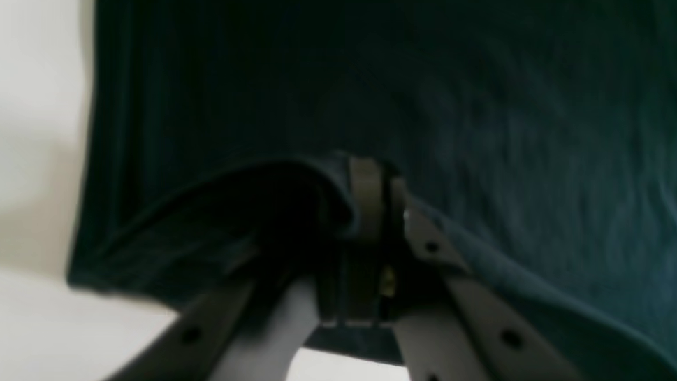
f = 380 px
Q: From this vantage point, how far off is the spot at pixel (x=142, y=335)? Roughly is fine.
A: About 7 in.
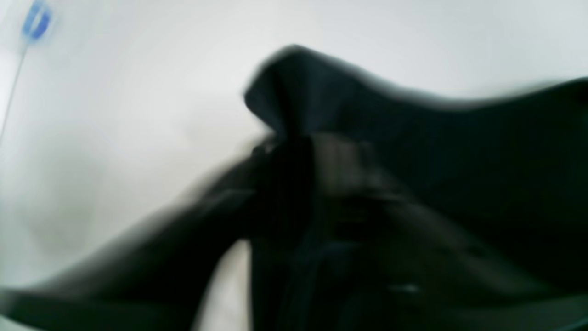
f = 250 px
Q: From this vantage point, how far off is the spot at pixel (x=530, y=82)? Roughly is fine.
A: About 5 in.
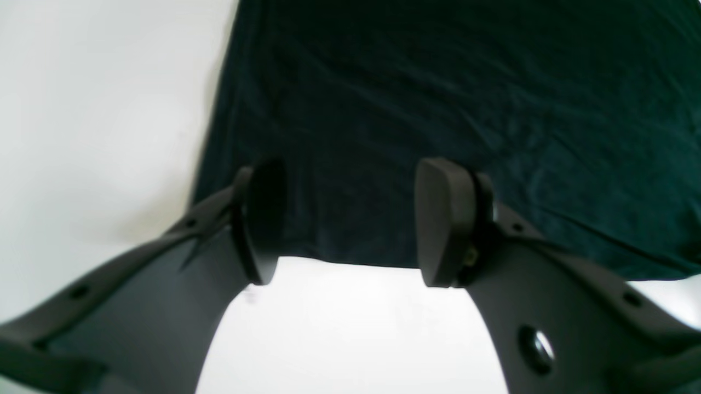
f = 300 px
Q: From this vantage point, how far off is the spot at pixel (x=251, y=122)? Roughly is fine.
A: About 9 in.
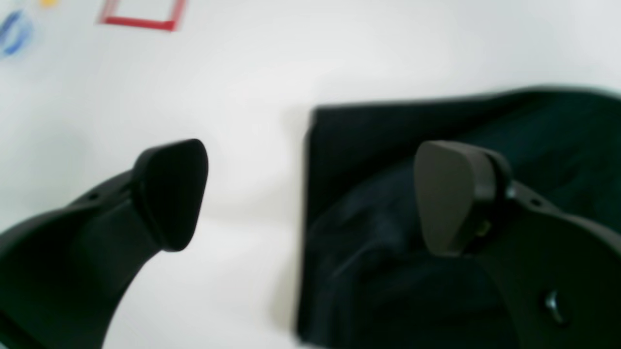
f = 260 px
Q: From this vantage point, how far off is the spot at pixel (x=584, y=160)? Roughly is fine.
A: About 9 in.
